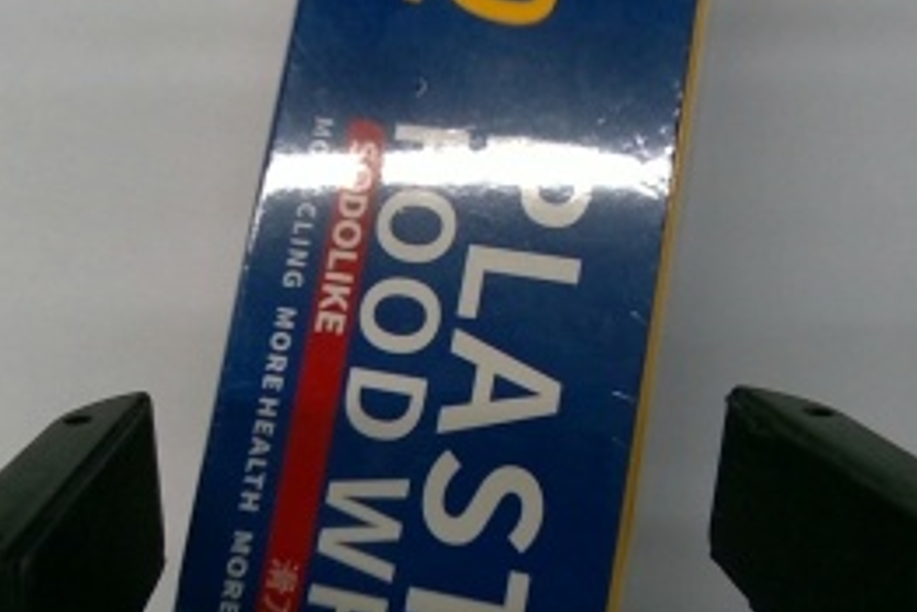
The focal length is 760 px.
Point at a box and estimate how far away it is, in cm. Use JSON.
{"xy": [407, 547], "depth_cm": 9.6}
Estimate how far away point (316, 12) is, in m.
0.110
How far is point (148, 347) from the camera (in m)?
0.158
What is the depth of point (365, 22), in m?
0.109
